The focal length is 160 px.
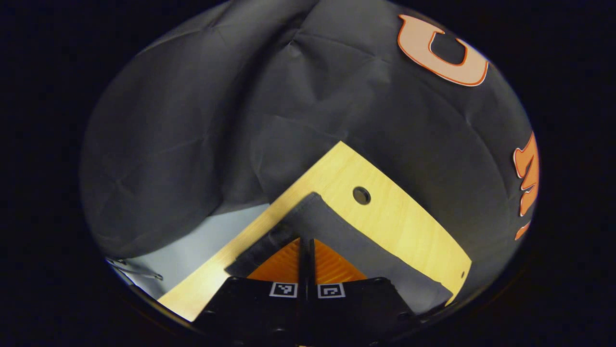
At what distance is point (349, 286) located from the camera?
0.07m
